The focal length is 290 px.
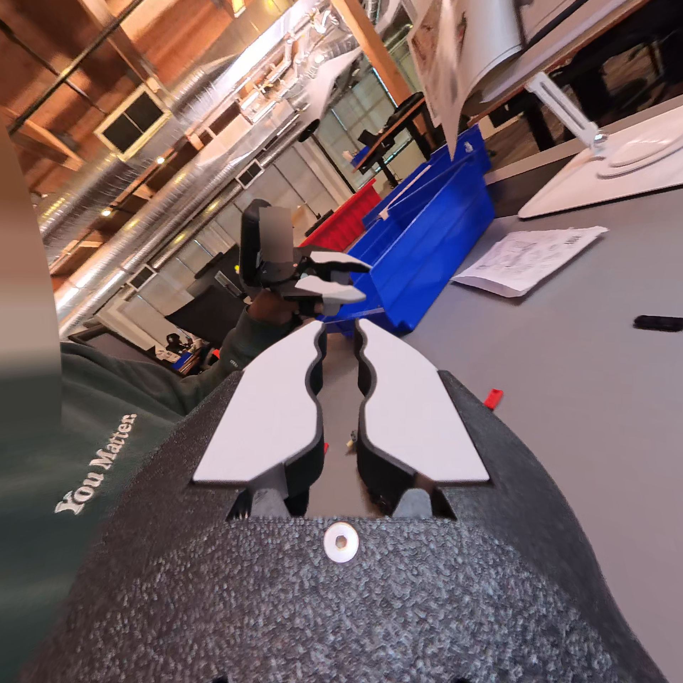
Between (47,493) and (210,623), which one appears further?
(47,493)

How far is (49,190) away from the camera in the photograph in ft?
11.421

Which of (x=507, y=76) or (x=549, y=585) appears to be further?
(x=507, y=76)

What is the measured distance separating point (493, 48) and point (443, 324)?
0.274 metres

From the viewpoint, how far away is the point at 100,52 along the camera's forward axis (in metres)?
2.810

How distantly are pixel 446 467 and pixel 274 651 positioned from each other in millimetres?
45

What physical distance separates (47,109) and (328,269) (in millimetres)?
4445

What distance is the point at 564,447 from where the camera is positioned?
0.536ft

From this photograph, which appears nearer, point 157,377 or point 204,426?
point 204,426

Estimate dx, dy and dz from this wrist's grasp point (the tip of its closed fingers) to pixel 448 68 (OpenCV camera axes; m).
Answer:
(0.130, -0.324, 0.204)

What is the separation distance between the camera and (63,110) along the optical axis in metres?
3.001

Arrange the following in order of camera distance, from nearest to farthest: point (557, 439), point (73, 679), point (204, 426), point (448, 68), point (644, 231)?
point (73, 679), point (204, 426), point (557, 439), point (644, 231), point (448, 68)

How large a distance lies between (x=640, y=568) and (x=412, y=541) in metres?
0.137

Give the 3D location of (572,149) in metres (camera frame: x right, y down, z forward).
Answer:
(0.365, -0.303, 0.452)

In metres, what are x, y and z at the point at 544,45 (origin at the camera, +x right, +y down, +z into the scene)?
(0.185, -0.270, 0.262)

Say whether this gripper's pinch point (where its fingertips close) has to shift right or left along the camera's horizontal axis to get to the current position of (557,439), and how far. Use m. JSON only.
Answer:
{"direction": "right", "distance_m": 0.127}

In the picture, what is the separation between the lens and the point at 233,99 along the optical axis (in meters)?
4.414

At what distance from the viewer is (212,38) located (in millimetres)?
3429

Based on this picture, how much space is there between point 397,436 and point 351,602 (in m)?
0.036

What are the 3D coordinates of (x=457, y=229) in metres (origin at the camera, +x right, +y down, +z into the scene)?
(0.166, -0.160, 0.410)

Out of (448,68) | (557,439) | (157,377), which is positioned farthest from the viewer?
(157,377)

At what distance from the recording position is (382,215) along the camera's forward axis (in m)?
0.769

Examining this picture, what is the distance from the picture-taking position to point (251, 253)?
0.362 metres

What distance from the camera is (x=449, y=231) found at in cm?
40.1

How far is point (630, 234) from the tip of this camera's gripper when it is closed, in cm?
27.9

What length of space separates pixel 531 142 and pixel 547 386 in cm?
362.1

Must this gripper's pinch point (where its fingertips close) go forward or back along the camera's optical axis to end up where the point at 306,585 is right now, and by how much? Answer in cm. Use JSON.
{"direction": "back", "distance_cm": 10.0}
